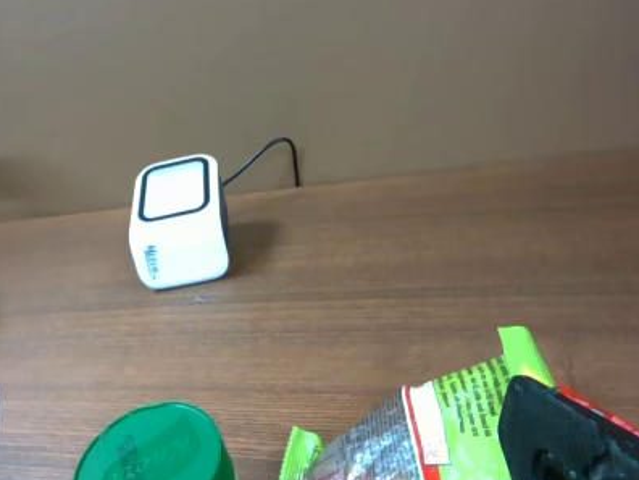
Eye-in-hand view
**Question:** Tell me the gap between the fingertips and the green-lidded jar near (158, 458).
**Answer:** 15.1 cm

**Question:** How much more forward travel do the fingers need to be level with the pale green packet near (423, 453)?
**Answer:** 9.1 cm

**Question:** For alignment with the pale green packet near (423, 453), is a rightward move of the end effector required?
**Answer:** yes

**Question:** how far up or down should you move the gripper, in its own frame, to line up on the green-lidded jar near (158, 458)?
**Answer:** down: 11.8 cm

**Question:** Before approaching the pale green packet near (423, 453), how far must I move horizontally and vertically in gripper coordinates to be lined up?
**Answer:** right: 7.6 cm, then down: 12.1 cm

